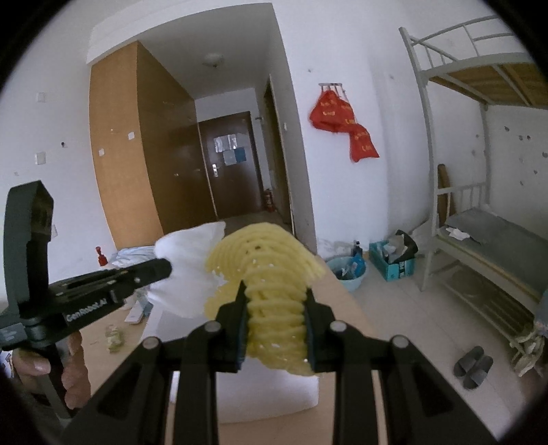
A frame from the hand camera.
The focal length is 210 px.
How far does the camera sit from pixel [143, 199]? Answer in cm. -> about 148.4 cm
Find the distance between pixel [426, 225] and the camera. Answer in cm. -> about 153.2 cm
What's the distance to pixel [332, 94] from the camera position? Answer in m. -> about 1.260 m
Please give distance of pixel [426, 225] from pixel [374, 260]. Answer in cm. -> about 60.2 cm
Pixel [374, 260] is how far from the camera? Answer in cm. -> about 169.7 cm
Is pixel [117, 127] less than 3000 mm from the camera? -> yes
